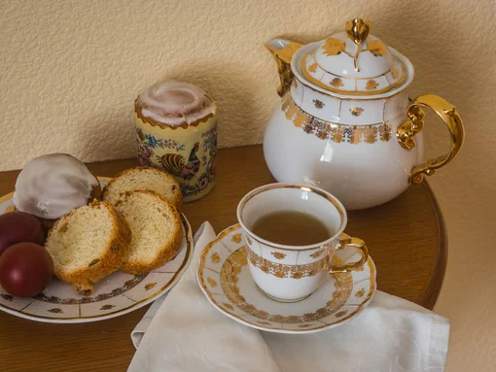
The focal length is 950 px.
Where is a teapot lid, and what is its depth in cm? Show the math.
Location: (353, 63)
Edges: (301, 58), (405, 67)
Span in the image = √((405 - 301)² + (67 - 58)²) = 104 px
True span ≈ 9.1 cm
Depth = focal length × true span / span in the image = 950 × 9.1 / 104 = 83.1 cm
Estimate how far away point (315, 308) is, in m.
0.801
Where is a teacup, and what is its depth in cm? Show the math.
Location: (295, 259)
Edges: (271, 184), (314, 290)
Span in the image = √((314 - 271)² + (290 - 184)²) = 114 px
True span ≈ 9.6 cm
Depth = focal length × true span / span in the image = 950 × 9.6 / 114 = 80.0 cm
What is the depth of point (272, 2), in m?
0.928
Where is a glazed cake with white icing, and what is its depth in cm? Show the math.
Location: (53, 186)
Edges: (15, 193), (96, 179)
Span in the image = √((96 - 15)² + (193 - 179)²) = 82 px
True span ≈ 7.4 cm
Depth = focal length × true span / span in the image = 950 × 7.4 / 82 = 85.7 cm
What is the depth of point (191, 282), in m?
0.818
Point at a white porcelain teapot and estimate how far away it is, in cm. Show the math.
Location: (351, 119)
Edges: (267, 48), (423, 176)
Span in the image = √((423 - 267)² + (176 - 48)²) = 202 px
True span ≈ 18.1 cm
Depth = focal length × true span / span in the image = 950 × 18.1 / 202 = 85.1 cm
